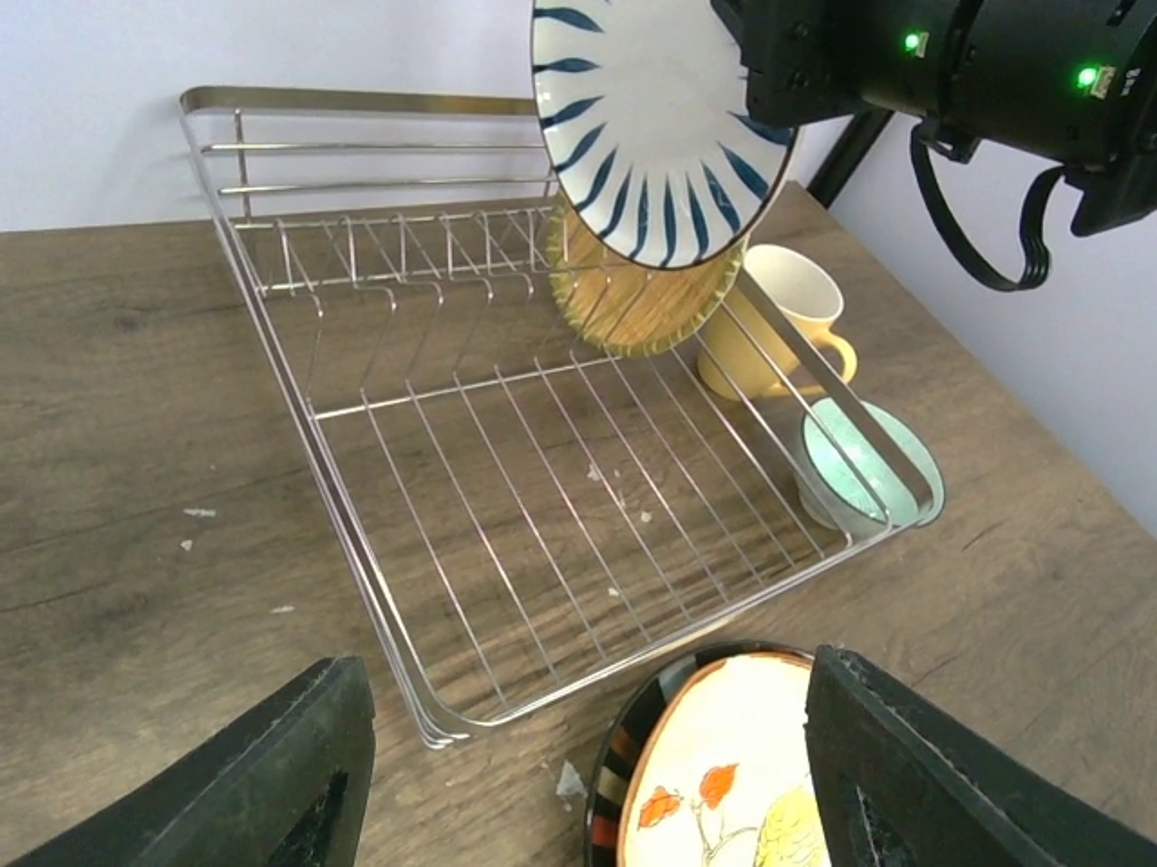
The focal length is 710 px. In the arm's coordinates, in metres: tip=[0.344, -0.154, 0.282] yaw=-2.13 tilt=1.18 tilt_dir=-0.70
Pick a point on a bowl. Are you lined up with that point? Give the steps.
Bowl: at (837, 501)
Going straight down, the gripper lands: below the image
Error right in the image ≈ 0.247 m
Error up in the image ≈ 0.238 m
Image right, in the arm's axes = (cos(yaw), sin(yaw)) = (cos(-2.13), sin(-2.13)) = (-0.531, -0.848)
Image up, in the arm's axes = (-sin(yaw), cos(yaw)) = (0.848, -0.531)
Move = error right · image right + error up · image up = 0.247 · (-0.531, -0.848) + 0.238 · (0.848, -0.531) = (0.071, -0.336) m
New position = tip + move = (0.344, -0.154) + (0.071, -0.336) = (0.415, -0.490) m
Distance to move = √(0.071² + (-0.336)²) = 0.343 m
Lined up (within 0.02 m)? 0.343 ≥ 0.02, so no
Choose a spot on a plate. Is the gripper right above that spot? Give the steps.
Plate: at (628, 307)
Going straight down, the gripper lands: below the image
Error right in the image ≈ 0.098 m
Error up in the image ≈ 0.358 m
Image right, in the arm's axes = (cos(yaw), sin(yaw)) = (cos(-2.13), sin(-2.13)) = (-0.531, -0.848)
Image up, in the arm's axes = (-sin(yaw), cos(yaw)) = (0.848, -0.531)
Move = error right · image right + error up · image up = 0.098 · (-0.531, -0.848) + 0.358 · (0.848, -0.531) = (0.252, -0.273) m
New position = tip + move = (0.344, -0.154) + (0.252, -0.273) = (0.596, -0.427) m
Distance to move = √(0.252² + (-0.273)²) = 0.372 m
Lined up (within 0.02 m)? 0.372 ≥ 0.02, so no
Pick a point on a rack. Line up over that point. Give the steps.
Rack: at (552, 510)
Going straight down, the gripper lands: below the image
Error right in the image ≈ 0.065 m
Error up in the image ≈ 0.224 m
Image right, in the arm's axes = (cos(yaw), sin(yaw)) = (cos(-2.13), sin(-2.13)) = (-0.531, -0.848)
Image up, in the arm's axes = (-sin(yaw), cos(yaw)) = (0.848, -0.531)
Move = error right · image right + error up · image up = 0.065 · (-0.531, -0.848) + 0.224 · (0.848, -0.531) = (0.155, -0.174) m
New position = tip + move = (0.344, -0.154) + (0.155, -0.174) = (0.499, -0.328) m
Distance to move = √(0.155² + (-0.174)²) = 0.233 m
Lined up to begin with (within 0.02 m)? 0.233 ≥ 0.02, so no
